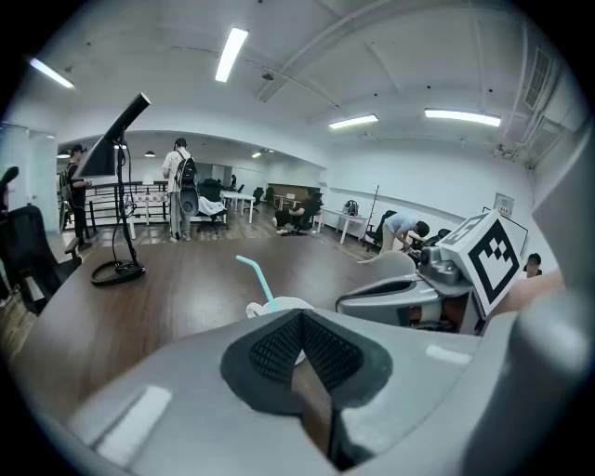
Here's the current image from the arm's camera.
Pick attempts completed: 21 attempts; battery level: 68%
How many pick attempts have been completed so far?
21 attempts
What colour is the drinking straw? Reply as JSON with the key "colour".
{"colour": "light blue"}
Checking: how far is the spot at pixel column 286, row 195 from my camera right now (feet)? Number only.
17.6
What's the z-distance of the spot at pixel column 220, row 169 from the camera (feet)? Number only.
14.0
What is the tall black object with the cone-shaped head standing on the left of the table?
It is a black desk lamp.
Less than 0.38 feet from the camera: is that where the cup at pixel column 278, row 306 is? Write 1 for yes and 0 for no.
0
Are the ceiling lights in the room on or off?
They are on.
